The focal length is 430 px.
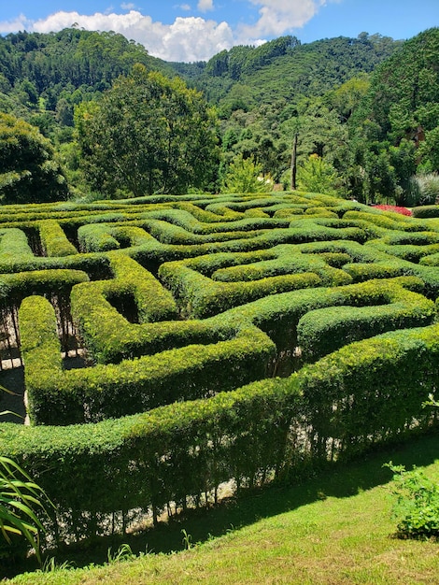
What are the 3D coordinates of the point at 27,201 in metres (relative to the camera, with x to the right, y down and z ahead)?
(-14.02, -6.65, 31.06)

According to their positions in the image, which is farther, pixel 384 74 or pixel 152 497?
pixel 384 74

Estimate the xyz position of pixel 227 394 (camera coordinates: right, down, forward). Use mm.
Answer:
(138, 1777, 7391)

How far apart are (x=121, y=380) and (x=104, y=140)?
31530 millimetres

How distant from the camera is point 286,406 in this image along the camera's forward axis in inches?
300

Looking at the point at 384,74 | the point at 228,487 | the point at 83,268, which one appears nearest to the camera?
the point at 228,487

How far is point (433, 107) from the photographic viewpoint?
5491 centimetres

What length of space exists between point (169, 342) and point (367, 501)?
500 centimetres

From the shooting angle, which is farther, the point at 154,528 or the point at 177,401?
the point at 177,401

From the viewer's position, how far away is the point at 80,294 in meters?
11.5

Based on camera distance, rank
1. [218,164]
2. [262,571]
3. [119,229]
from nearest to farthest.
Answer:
[262,571] < [119,229] < [218,164]

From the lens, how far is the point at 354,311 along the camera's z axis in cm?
1067

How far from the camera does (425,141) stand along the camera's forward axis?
52.1 m

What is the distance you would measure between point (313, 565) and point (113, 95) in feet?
121

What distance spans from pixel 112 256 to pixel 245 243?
5023mm

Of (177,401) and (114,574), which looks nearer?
(114,574)

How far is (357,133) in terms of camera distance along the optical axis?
58.3 metres

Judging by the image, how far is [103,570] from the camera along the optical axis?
5.28 meters

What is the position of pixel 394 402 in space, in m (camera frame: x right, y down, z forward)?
(3.55, 2.23, 8.62)

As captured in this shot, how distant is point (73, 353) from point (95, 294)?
2735 millimetres

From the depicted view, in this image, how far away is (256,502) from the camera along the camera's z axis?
7465 millimetres

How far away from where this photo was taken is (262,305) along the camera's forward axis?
1096 cm

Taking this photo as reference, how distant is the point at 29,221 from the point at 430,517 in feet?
63.7
